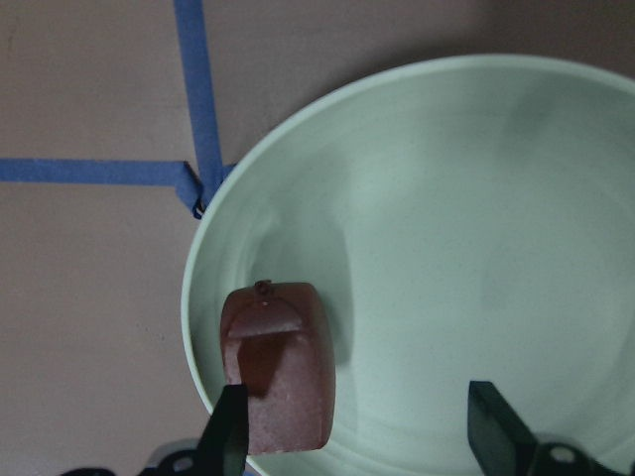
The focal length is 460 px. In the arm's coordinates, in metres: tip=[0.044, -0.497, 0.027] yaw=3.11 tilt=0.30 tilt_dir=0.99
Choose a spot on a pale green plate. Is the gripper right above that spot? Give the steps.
Pale green plate: pixel (450, 197)
Going straight down, the gripper lands at: (362, 349)
Offset right in the image ≈ 0.030 m
Offset up in the image ≈ 0.067 m
Image right, in the arm's axes = (cos(yaw), sin(yaw)) = (cos(3.11), sin(3.11)) = (-1.000, 0.032)
Image up, in the arm's axes = (-sin(yaw), cos(yaw)) = (-0.032, -1.000)
Move = offset right × image right + offset up × image up = 0.030 × (-1.000, 0.032) + 0.067 × (-0.032, -1.000) = (-0.032, -0.066) m
Target = tip + move = (0.044, -0.497) + (-0.032, -0.066) = (0.012, -0.563) m
Length of the move = √((-0.032)² + (-0.066)²) = 0.073 m
Lined up (within 0.02 m)? 0.073 ≥ 0.02, so no
